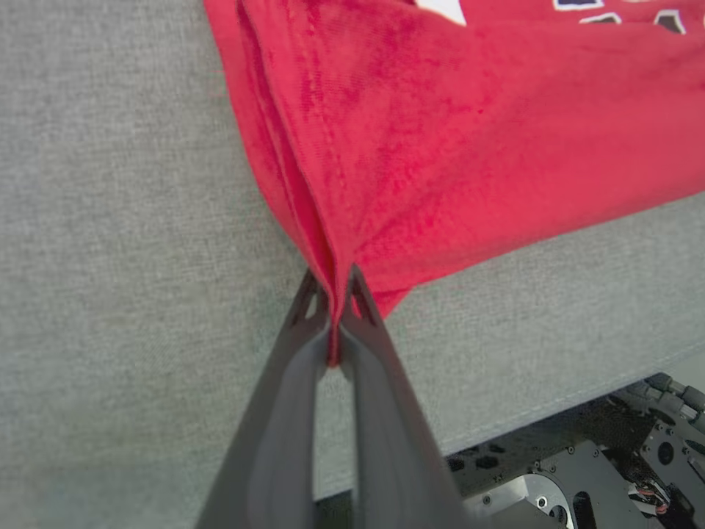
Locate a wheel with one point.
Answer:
(698, 425)

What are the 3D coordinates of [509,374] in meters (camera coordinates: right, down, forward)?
(0.062, 0.043, 0.147)

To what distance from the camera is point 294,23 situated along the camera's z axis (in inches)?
4.47

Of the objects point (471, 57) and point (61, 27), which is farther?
point (471, 57)

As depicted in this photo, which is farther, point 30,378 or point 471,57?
point 471,57

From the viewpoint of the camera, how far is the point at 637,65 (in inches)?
5.99

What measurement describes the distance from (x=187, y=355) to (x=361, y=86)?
0.108 meters

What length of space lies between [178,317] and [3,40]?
101 millimetres

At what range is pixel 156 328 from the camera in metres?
0.109

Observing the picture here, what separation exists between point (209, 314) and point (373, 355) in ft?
0.205

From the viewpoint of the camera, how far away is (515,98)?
0.442ft

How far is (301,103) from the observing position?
115 mm

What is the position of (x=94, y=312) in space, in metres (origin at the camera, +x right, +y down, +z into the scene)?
(-0.079, 0.015, 0.103)

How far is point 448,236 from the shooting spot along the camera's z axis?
0.133 metres

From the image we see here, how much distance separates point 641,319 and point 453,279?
97mm

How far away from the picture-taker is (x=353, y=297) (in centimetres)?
10.0

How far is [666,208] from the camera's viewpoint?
16.7 cm

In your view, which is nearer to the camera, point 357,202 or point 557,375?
point 357,202
